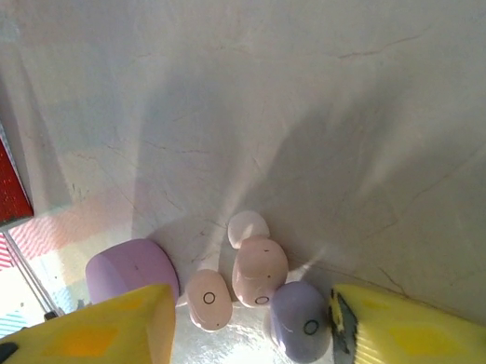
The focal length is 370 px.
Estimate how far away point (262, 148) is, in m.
0.10
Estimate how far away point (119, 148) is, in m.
0.17
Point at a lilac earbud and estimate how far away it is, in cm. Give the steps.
Pixel: (300, 331)
Edge pixels: (300, 281), (300, 362)
Size in pixels = 362 - 281 = 81 px
Real size ≈ 2.0 cm
Distance from the camera = focal length × real size / size in pixels = 370 × 2.0 / 81 = 9.1 cm
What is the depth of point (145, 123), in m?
0.15
